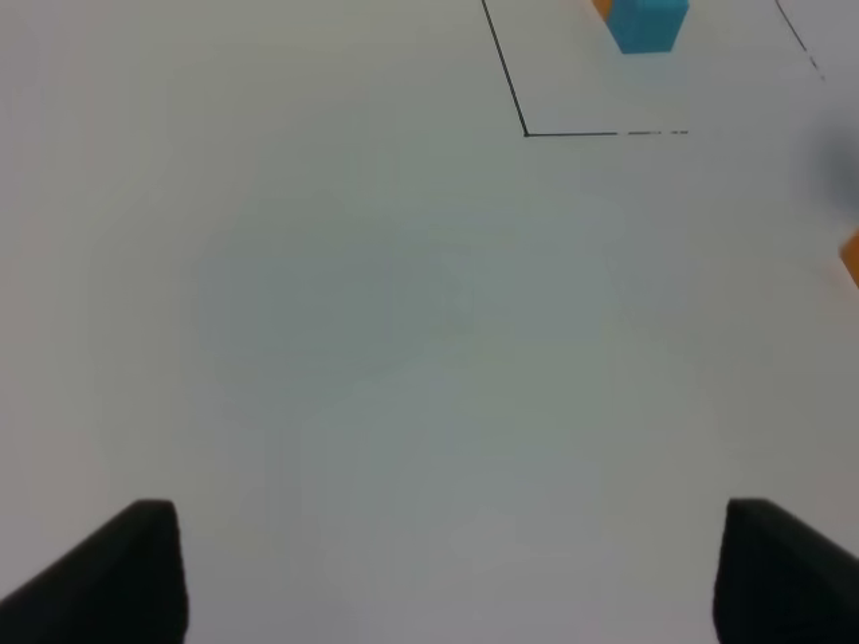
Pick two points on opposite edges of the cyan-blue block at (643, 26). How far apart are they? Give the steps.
Physical size ≈ 4.9 cm
Edge pixels: (608, 26), (679, 26)
Apparent size = 679 − 608 = 71 px
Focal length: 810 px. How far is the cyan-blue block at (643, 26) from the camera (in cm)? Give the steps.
Depth = focal length × physical size / apparent size = 810 × 4.9 / 71 = 55.9 cm
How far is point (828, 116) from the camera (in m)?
0.568
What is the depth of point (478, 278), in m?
0.433
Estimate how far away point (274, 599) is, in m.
0.317
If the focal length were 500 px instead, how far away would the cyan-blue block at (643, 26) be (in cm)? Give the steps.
Depth = focal length × physical size / apparent size = 500 × 4.9 / 71 = 34.5 cm
